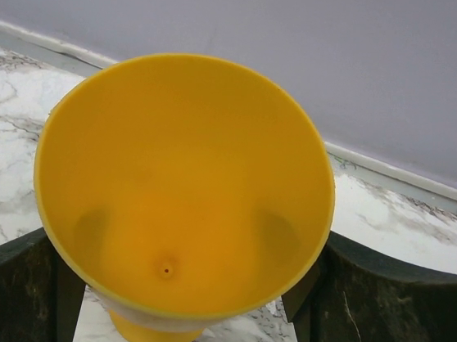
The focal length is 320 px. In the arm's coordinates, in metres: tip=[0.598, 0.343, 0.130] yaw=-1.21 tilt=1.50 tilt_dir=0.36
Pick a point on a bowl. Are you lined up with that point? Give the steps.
Bowl: pixel (180, 193)
Going straight down, the gripper lands at: (182, 210)
Error right in the picture ≈ -0.001 m
Error up in the picture ≈ 0.005 m
Picture right, in the arm's axes = (cos(yaw), sin(yaw)) = (cos(-1.21), sin(-1.21)) = (0.353, -0.936)
Picture up, in the arm's axes = (-sin(yaw), cos(yaw)) = (0.936, 0.353)
Move = error right × picture right + error up × picture up = -0.001 × (0.353, -0.936) + 0.005 × (0.936, 0.353) = (0.004, 0.003) m
Goal = tip + move = (0.598, 0.343) + (0.004, 0.003) = (0.602, 0.346) m
Length of the move = √(0.004² + 0.003²) = 0.005 m
Lined up (within 0.02 m)? 0.005 < 0.02, so yes
